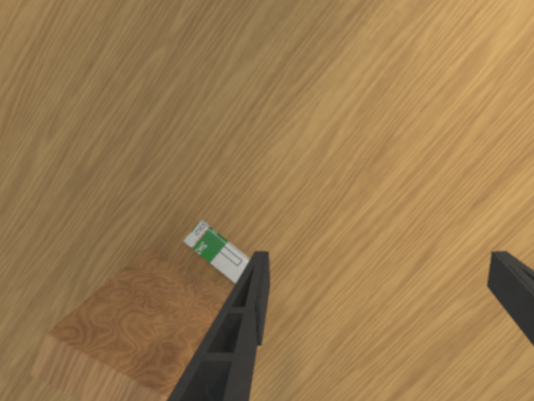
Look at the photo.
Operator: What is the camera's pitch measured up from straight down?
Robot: 18°
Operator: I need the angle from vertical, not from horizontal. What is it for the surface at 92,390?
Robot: 90°
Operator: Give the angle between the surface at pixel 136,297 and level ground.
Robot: 90°
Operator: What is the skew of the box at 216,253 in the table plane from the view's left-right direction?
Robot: 39°
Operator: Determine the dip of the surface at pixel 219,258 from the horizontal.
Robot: 0°
